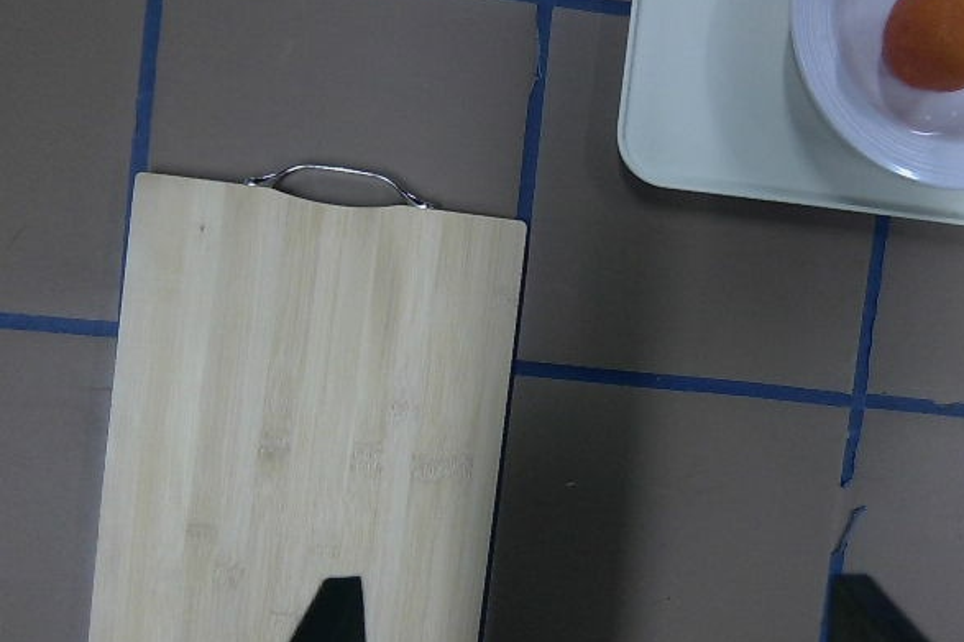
Find the depth of the orange. Use inches. No need to be exact. Number only.
17

to point at the orange how must the gripper move in left right and up down
Use inches. No need to be exact.
9 to the right; 8 up

